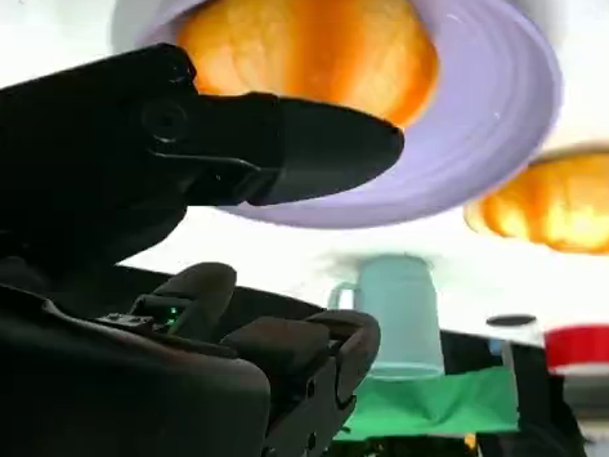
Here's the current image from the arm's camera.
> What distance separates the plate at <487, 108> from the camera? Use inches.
Approximately 9.5 in
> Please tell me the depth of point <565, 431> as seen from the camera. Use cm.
Approximately 124.0 cm
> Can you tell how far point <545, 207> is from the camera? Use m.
Approximately 0.288 m
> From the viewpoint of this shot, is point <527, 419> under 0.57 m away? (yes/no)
No
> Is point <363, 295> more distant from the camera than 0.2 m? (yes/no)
Yes
